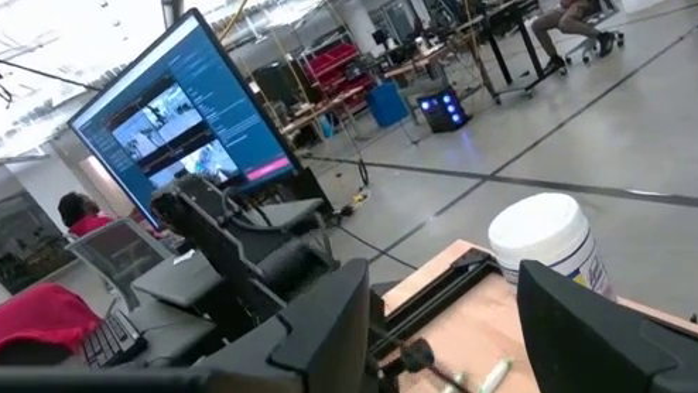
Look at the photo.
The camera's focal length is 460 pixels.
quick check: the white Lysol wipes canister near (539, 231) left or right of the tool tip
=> right
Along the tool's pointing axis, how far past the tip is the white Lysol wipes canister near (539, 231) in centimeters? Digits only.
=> 34.6
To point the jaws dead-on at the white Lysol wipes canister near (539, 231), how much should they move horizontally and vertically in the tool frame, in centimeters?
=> right: 13.3, then down: 14.4
